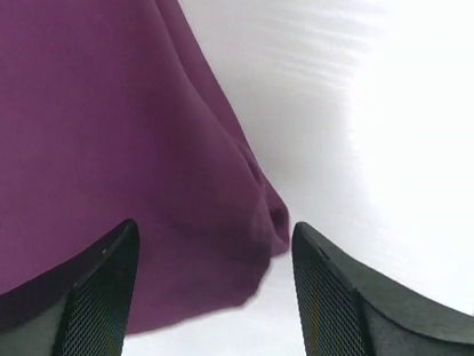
The purple cloth located at [35, 102] sits 82 millimeters from the gripper's fingertips.
